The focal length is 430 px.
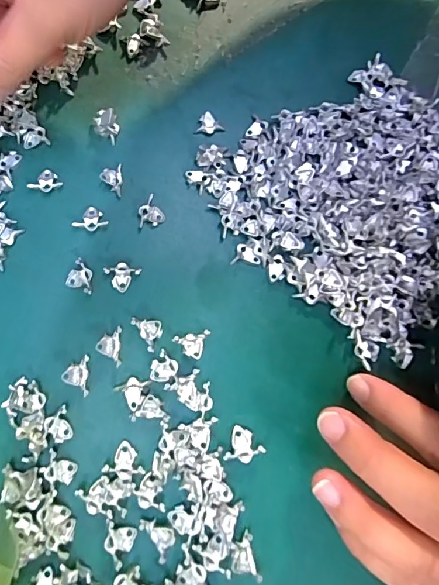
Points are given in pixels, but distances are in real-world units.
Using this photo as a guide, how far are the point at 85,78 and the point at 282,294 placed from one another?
16.3 cm

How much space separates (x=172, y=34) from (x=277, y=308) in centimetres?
17.0

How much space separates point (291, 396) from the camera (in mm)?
231

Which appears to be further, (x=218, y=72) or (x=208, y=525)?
(x=218, y=72)

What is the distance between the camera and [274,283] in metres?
0.233

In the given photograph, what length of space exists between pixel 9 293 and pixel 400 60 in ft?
0.862

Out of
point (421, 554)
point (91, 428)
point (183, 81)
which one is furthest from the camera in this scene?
point (183, 81)

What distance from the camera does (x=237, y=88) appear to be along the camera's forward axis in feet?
0.791

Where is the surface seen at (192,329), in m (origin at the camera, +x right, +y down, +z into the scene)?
(-0.015, 0.016, 0.224)

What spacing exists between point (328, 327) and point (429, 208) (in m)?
0.082

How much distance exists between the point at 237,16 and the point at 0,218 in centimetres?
18.6

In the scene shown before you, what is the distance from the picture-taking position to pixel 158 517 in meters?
0.213

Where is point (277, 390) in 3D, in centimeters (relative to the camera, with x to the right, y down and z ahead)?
(2.5, 4.4, 22.9)

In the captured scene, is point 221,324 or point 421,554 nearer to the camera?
point 421,554

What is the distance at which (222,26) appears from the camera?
0.796 ft

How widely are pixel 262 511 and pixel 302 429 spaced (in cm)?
4.0

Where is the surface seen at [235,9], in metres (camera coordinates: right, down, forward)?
(0.011, -0.175, 0.245)

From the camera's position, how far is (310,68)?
0.249 metres

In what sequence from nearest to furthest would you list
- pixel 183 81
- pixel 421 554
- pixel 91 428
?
pixel 421 554
pixel 91 428
pixel 183 81

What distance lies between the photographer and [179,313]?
22.5cm

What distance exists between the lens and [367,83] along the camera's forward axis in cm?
25.0

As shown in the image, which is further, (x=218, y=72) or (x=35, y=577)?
(x=218, y=72)

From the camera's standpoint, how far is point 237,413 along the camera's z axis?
22.5 centimetres
